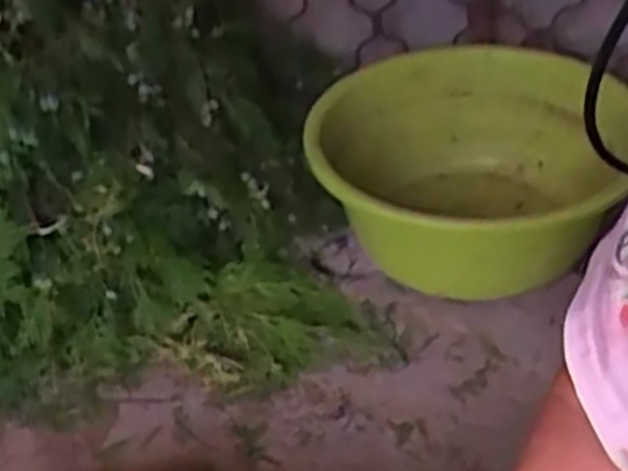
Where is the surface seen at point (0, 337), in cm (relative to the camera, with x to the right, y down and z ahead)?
(-40.4, 13.2, 114.5)

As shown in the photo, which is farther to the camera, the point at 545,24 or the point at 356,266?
the point at 545,24

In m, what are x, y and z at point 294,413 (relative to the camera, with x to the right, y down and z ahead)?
(-0.023, 0.214, 1.065)

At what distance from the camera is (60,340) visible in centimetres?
111.0

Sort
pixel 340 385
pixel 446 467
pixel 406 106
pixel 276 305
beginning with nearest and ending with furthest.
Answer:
pixel 446 467 → pixel 340 385 → pixel 276 305 → pixel 406 106

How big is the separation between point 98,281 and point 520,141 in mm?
683

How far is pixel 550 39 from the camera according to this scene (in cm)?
146.2

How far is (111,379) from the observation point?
3.685ft

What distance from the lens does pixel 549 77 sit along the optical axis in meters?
1.403

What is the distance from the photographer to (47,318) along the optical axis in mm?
1101

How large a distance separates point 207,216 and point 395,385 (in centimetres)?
36.8

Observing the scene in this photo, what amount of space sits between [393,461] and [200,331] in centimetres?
31.8

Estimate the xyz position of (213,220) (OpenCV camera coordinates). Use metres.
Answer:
(-0.142, -0.021, 1.259)

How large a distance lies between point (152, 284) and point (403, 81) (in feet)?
1.639

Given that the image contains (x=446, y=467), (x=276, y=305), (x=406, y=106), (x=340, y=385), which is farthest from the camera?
(x=406, y=106)

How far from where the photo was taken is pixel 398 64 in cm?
137.6

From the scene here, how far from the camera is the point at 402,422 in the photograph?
1.033 meters

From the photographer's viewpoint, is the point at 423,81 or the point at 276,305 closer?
the point at 276,305

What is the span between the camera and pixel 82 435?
105.8 centimetres

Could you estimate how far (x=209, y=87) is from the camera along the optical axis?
132.3 centimetres

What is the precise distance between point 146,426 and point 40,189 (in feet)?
1.187

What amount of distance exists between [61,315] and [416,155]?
1.897ft

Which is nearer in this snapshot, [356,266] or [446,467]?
[446,467]
